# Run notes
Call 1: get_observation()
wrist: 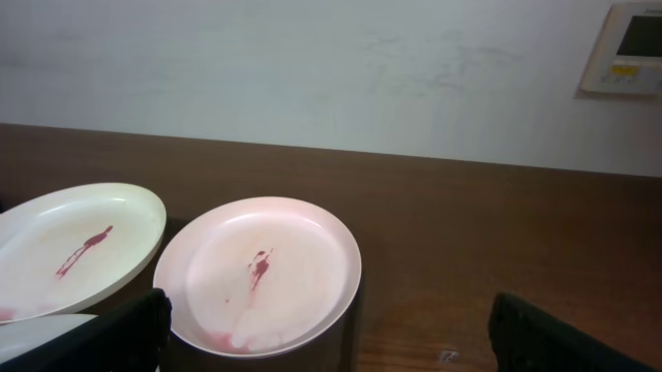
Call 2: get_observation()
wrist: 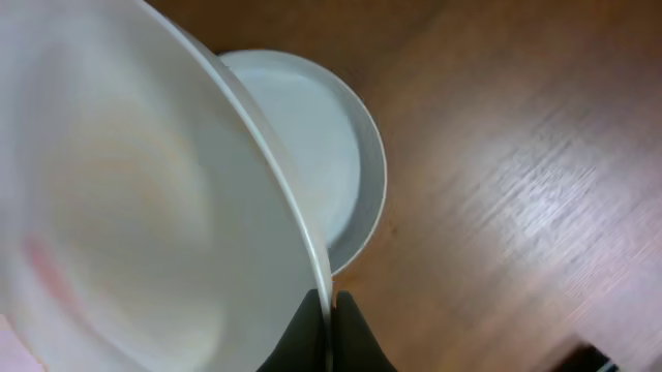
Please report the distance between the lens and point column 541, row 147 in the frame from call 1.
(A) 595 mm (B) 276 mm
A
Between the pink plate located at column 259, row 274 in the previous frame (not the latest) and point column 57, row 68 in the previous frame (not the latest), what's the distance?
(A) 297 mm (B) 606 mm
B
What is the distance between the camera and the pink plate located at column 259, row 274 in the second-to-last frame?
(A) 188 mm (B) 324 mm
B
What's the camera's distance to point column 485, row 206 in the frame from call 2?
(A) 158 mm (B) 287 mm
B
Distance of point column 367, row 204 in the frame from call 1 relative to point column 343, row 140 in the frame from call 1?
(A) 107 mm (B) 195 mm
B
